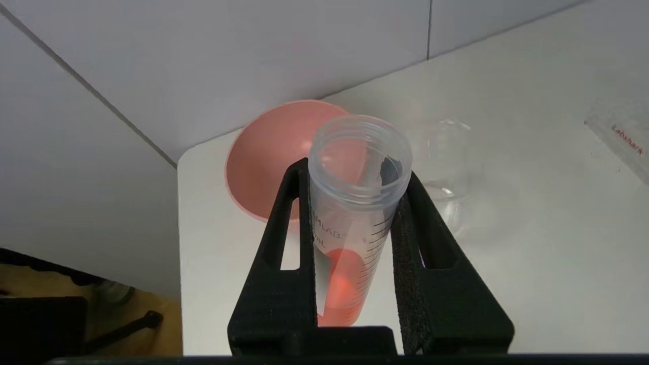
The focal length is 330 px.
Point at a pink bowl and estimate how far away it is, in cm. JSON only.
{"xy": [274, 142], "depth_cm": 39.2}
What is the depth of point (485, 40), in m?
0.454
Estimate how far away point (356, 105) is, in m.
0.449
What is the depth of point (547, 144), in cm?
36.1
